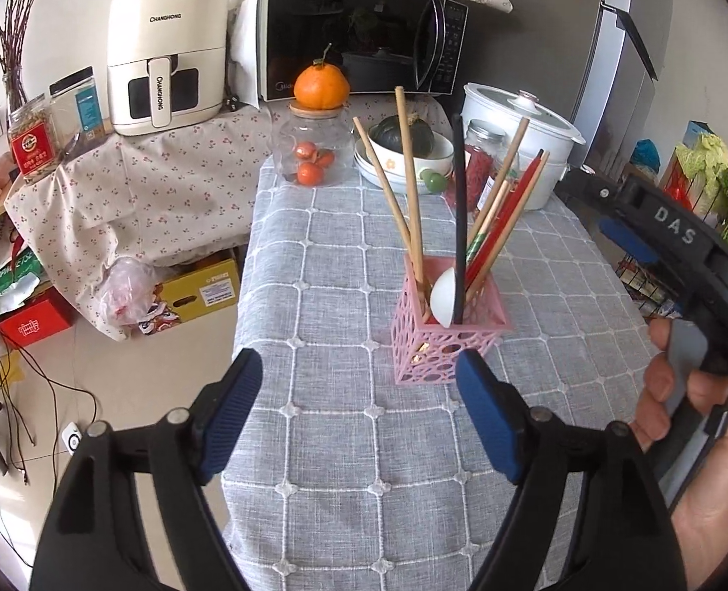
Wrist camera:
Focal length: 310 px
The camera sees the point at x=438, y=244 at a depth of 16 inches.
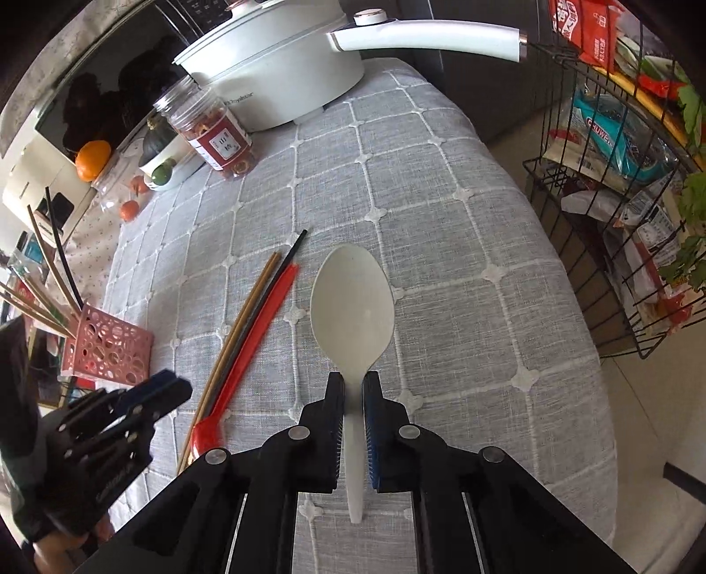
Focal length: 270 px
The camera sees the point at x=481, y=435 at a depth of 5 inches.
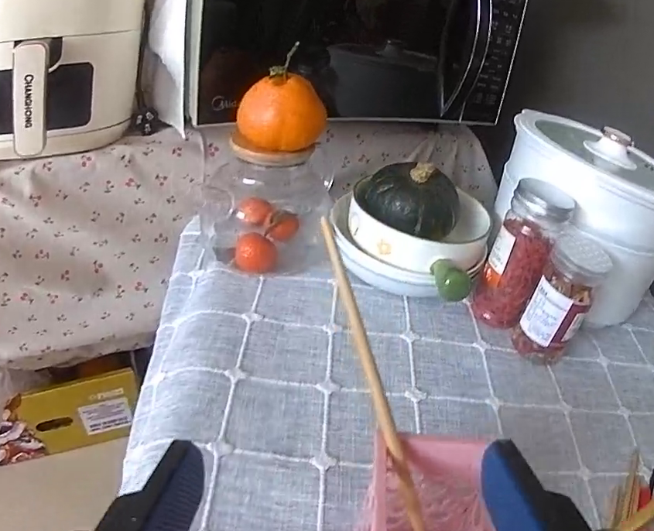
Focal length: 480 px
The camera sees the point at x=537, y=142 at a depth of 17 inches.
